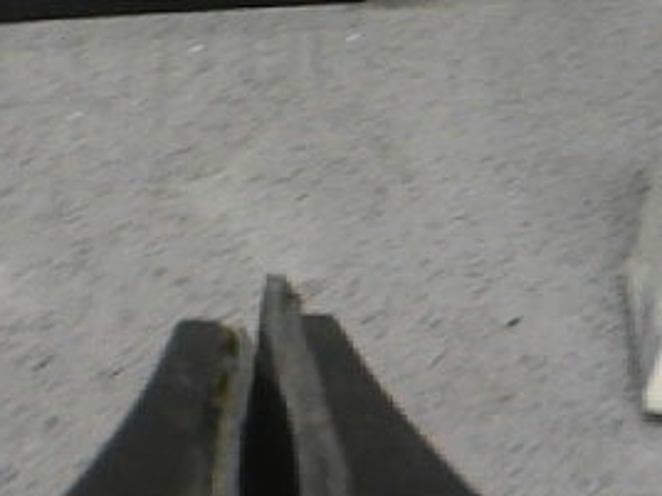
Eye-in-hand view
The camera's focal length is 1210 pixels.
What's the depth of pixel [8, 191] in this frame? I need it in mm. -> 428 mm
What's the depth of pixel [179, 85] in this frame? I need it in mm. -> 496 mm
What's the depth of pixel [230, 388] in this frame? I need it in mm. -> 105 mm
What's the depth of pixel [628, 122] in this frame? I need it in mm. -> 505 mm
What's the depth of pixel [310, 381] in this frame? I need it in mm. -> 105 mm
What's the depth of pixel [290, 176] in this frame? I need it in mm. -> 452 mm
